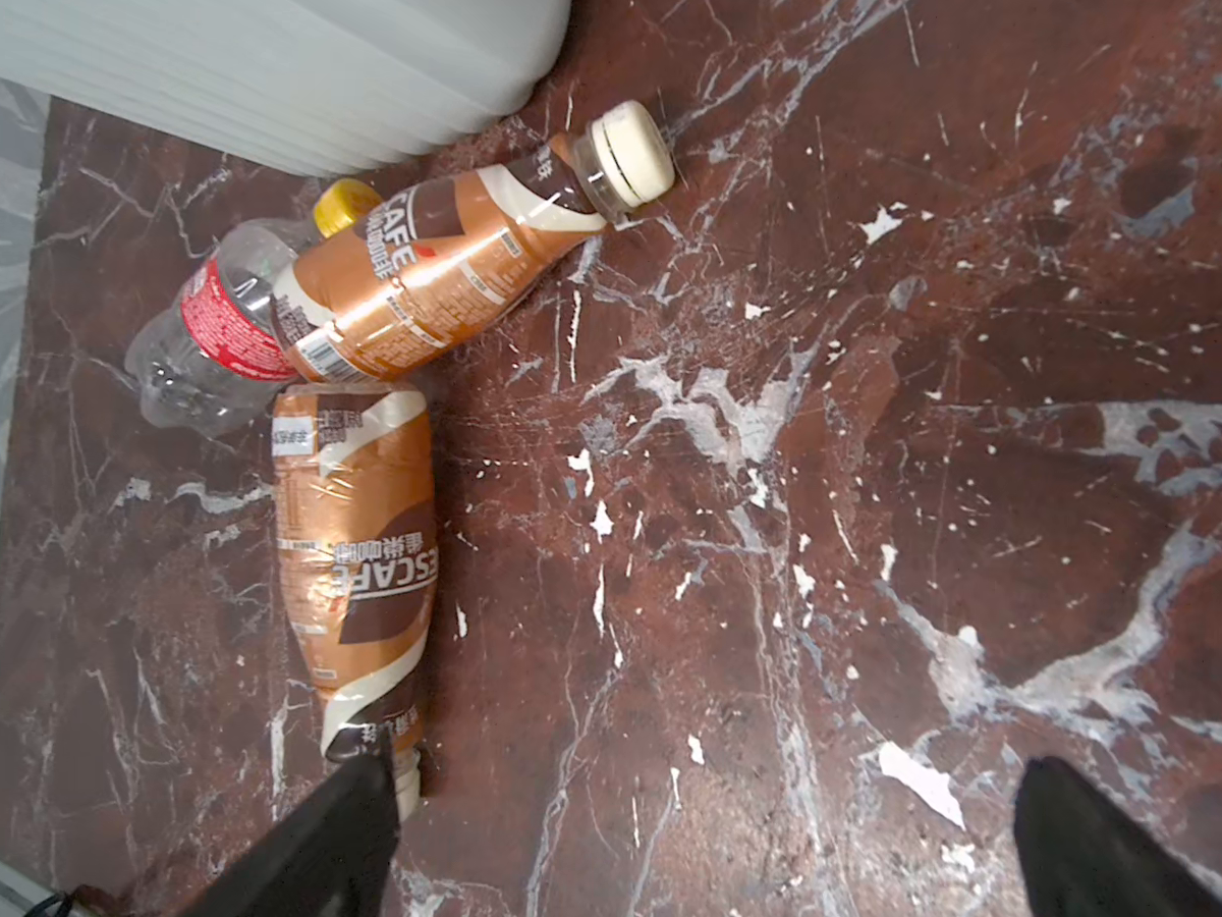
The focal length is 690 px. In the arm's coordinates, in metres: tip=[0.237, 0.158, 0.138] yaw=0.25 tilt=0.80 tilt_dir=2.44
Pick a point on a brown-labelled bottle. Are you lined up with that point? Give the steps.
Brown-labelled bottle: pixel (440, 259)
Spot straight below the gripper: (911, 638)
Offset right in the image ≈ -0.147 m
Offset up in the image ≈ 0.119 m
Image right, in the arm's axes = (cos(yaw), sin(yaw)) = (cos(0.25), sin(0.25)) = (0.969, 0.247)
Image up, in the arm's axes = (-sin(yaw), cos(yaw)) = (-0.247, 0.969)
Move = offset right × image right + offset up × image up = -0.147 × (0.969, 0.247) + 0.119 × (-0.247, 0.969) = (-0.172, 0.079) m
Goal = tip + move = (0.237, 0.158) + (-0.172, 0.079) = (0.065, 0.237) m
Distance to move = √((-0.172)² + 0.079²) = 0.189 m
Lined up (within 0.02 m)? 0.189 ≥ 0.02, so no
